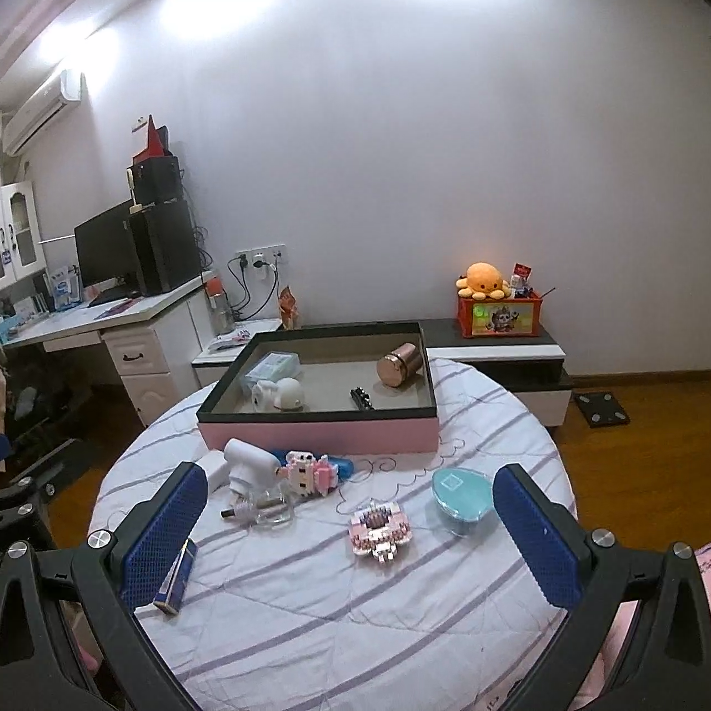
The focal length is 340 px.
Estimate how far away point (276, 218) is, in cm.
137.3
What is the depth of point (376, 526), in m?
0.272
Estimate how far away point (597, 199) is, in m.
1.089
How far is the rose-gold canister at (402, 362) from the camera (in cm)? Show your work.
Actual size ≈ 6.9 cm
Opposite edges: (380, 378), (419, 352)
Size in the image = √((419 − 380)² + (378 − 352)²) = 47 px
Distance from the camera = focal length × actual size ÷ size in the image = 340 × 6.9 ÷ 47 = 49.9 cm
